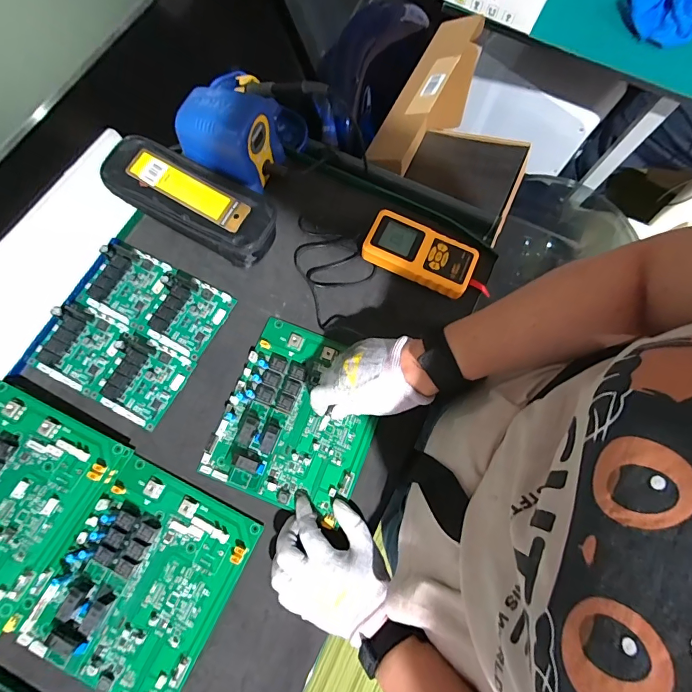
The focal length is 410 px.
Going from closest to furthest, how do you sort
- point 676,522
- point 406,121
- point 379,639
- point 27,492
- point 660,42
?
point 676,522
point 379,639
point 27,492
point 406,121
point 660,42

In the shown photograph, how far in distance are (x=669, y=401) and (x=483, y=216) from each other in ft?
1.58

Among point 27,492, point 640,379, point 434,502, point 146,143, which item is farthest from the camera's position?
point 146,143

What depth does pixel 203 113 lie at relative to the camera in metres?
0.48

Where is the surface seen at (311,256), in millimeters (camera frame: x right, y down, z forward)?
(-47, -120, 546)

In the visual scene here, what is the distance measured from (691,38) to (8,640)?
1385mm

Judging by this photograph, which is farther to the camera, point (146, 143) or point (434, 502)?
point (146, 143)

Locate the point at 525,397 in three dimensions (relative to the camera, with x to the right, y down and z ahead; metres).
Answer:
(0.161, 0.046, 0.362)

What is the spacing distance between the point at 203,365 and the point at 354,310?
20.0 centimetres

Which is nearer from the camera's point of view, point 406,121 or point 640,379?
point 640,379

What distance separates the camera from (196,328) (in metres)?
0.51

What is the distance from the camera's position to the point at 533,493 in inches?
9.62

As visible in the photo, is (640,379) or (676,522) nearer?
(676,522)

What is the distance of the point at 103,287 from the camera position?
50.7 centimetres

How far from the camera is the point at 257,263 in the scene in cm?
54.0

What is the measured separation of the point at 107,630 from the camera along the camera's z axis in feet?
1.35

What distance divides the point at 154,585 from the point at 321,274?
40.1 centimetres

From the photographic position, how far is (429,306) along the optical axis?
530 millimetres

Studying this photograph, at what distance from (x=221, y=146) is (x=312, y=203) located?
13.0 cm

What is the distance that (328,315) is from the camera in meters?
0.52

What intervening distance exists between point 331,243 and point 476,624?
0.45m

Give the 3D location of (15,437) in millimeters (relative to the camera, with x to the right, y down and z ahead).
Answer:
(-359, 100, 440)

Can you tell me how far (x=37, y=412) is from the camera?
0.45 meters
